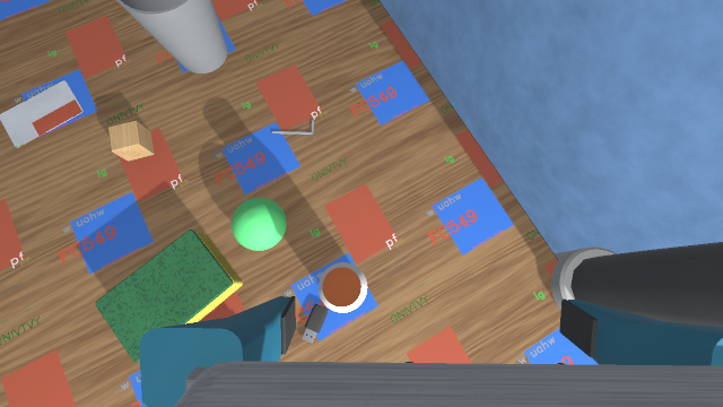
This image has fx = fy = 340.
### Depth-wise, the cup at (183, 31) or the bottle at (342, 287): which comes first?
the bottle

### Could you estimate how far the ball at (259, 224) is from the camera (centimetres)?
34 centimetres

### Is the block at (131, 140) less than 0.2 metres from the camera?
no

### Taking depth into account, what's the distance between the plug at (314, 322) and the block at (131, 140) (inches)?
11 inches

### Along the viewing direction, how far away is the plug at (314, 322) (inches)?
14 inches

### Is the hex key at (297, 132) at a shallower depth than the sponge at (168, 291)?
no

